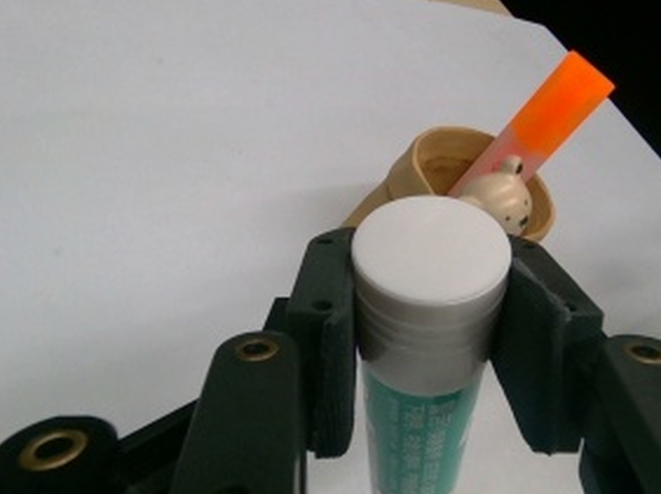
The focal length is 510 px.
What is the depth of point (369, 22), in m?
0.416
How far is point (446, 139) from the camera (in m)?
0.235
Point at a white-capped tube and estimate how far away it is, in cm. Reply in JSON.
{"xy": [430, 244], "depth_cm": 9.6}
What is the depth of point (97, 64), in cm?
26.4
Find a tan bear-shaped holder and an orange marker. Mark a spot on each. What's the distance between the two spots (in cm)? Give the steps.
Tan bear-shaped holder: pixel (439, 155), depth ≈ 24.4 cm
Orange marker: pixel (575, 87), depth ≈ 21.1 cm
Gap in the image plane ≈ 5.7 cm
Depth gap = 24.4 - 21.1 = 3.3 cm
Distance = √(gap in the image plane² + depth gap²) = √(5.7² + 3.3²) = 6.6 cm
